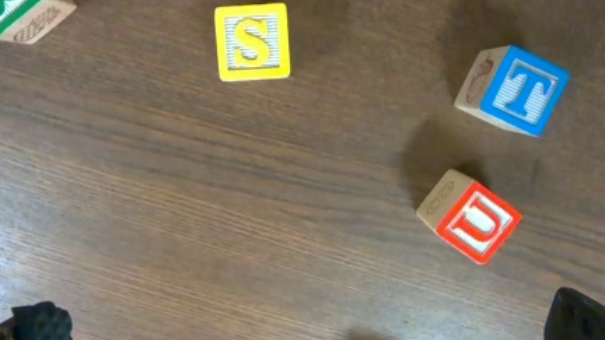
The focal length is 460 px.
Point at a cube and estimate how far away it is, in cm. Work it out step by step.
Pixel: (513, 87)
Edges: (471, 69), (552, 109)
Span in the image = sqrt((552 - 471)^2 + (109 - 69)^2) = 90 px
Physical span: about 4.0 cm
Depth = focal length * physical span / span in the image = 460 * 4.0 / 90 = 20.4 cm
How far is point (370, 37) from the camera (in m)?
0.221
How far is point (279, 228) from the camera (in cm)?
23.7
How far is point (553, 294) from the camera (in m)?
0.245
